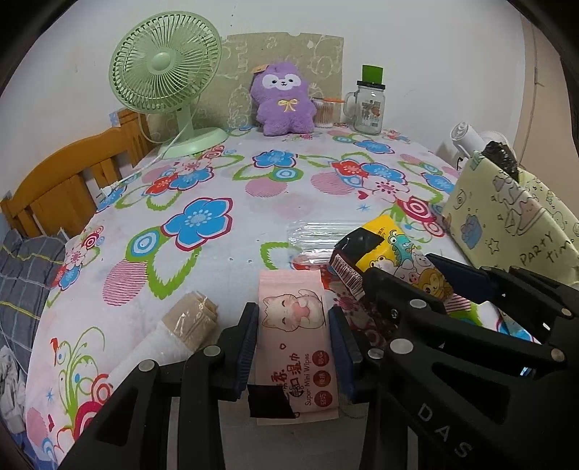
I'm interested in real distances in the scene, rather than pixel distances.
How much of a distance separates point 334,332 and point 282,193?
194 mm

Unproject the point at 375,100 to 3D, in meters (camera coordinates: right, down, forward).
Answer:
(0.201, -0.366, 0.415)

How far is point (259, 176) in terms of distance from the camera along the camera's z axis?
0.294 m

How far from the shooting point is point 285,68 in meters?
0.414

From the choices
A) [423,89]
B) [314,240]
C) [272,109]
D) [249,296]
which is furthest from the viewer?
[423,89]

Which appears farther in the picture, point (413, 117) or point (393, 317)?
point (413, 117)

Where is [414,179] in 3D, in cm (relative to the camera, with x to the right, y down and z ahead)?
(19.4, -11.5, 30.0)

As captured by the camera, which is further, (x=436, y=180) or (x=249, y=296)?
(x=436, y=180)

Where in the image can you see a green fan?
(167,76)

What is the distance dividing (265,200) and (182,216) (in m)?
0.099

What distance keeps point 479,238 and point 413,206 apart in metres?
0.103

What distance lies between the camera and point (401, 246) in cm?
12.3

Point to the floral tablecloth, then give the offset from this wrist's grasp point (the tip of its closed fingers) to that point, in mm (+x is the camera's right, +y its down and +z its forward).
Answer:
(203, 203), offset (-108, -95, 122)

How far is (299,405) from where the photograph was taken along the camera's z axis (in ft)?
0.284

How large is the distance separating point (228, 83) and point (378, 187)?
19.13 inches

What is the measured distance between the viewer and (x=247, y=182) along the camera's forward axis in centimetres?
28.3

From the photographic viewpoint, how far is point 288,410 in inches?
3.35

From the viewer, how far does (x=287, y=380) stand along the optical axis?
94 millimetres

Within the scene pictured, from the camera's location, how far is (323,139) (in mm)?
429
